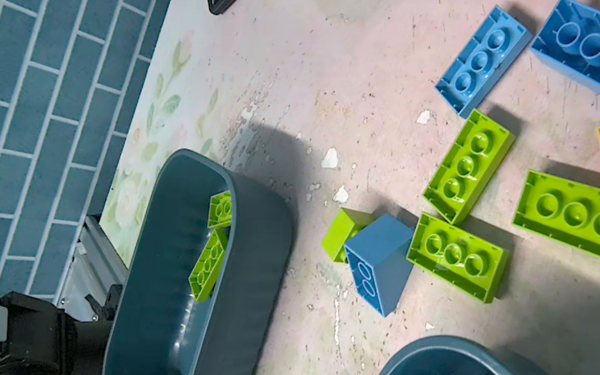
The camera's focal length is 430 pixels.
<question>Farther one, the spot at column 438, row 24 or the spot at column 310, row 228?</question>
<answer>the spot at column 310, row 228</answer>
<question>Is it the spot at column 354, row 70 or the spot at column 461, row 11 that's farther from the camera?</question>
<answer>the spot at column 354, row 70</answer>
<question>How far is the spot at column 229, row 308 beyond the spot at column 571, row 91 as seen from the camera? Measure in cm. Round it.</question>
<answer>14 cm</answer>
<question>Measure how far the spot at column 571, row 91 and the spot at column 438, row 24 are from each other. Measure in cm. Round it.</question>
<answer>12 cm</answer>
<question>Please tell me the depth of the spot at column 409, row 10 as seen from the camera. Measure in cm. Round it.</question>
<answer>33 cm</answer>
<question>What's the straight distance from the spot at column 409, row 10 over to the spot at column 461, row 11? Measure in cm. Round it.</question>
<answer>5 cm</answer>
